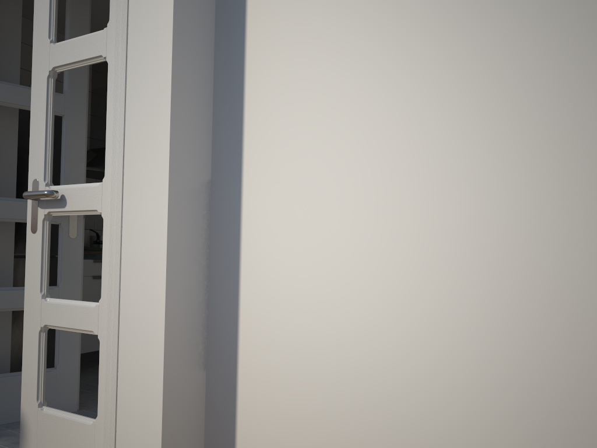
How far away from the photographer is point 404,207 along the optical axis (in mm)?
1472

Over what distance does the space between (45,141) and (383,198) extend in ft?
4.55

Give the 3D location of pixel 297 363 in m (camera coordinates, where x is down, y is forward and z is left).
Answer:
(0.38, 1.63, 0.00)

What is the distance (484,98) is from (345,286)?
2.13 feet

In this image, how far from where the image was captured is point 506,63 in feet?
4.42

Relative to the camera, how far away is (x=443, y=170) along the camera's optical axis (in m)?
1.42

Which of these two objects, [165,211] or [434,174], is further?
[165,211]

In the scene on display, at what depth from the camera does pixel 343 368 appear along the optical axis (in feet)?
5.09

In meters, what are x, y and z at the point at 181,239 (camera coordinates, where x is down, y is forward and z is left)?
(-0.02, 1.69, 0.38)

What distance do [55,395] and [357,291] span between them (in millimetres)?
1939

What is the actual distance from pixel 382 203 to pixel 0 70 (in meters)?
2.24

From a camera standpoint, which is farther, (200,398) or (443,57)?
(200,398)

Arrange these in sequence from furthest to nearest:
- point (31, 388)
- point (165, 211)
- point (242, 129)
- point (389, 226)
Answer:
point (31, 388)
point (242, 129)
point (165, 211)
point (389, 226)

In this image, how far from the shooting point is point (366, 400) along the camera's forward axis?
151 cm

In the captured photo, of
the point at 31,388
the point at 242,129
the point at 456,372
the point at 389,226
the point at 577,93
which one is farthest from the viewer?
the point at 31,388

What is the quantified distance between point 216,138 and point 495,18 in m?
0.95

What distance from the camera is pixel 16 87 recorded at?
2.56 metres

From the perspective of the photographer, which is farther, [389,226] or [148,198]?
[148,198]

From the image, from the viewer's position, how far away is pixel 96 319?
1865 mm

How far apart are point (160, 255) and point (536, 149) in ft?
3.71

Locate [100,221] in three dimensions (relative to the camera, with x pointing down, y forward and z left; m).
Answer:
(-0.19, 4.44, 1.70)

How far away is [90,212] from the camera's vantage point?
6.27 ft

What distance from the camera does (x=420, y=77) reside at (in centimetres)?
146
